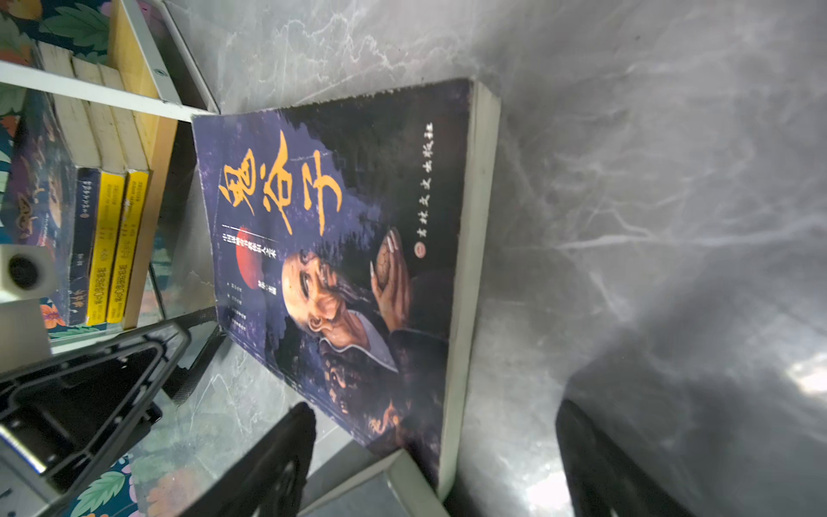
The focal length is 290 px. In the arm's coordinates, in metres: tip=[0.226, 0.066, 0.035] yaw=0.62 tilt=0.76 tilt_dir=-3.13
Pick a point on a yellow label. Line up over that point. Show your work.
Yellow label: at (139, 178)
Spot straight below the gripper: (454, 394)
Offset right in the image ~ -0.275 m
Offset up in the image ~ 0.097 m
Image right, in the arm's axes = (cos(yaw), sin(yaw)) = (cos(0.62), sin(0.62)) = (0.814, 0.581)
Image up, in the arm's axes = (-sin(yaw), cos(yaw)) = (-0.581, 0.814)
Move = offset right * image right + offset up * image up = -0.275 * (0.814, 0.581) + 0.097 * (-0.581, 0.814) = (-0.280, -0.081) m
Target = tip + move = (0.226, 0.066) + (-0.280, -0.081) = (-0.054, -0.015) m
Length of the move = sqrt((-0.280)**2 + (-0.081)**2) = 0.291 m
Already lined up (within 0.02 m)? 0.291 >= 0.02, so no
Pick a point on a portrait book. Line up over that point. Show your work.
Portrait book: at (346, 189)
Spot straight below the gripper: (454, 394)
Offset right in the image ~ -0.054 m
Offset up in the image ~ 0.074 m
Image right, in the arm's axes = (cos(yaw), sin(yaw)) = (cos(0.62), sin(0.62)) = (0.814, 0.581)
Image up, in the arm's axes = (-sin(yaw), cos(yaw)) = (-0.581, 0.814)
Move = offset right * image right + offset up * image up = -0.054 * (0.814, 0.581) + 0.074 * (-0.581, 0.814) = (-0.087, 0.029) m
Target = tip + move = (0.226, 0.066) + (-0.087, 0.029) = (0.139, 0.095) m
Length of the move = sqrt((-0.087)**2 + 0.029**2) = 0.092 m
Already lined up (within 0.02 m)? 0.092 >= 0.02, so no
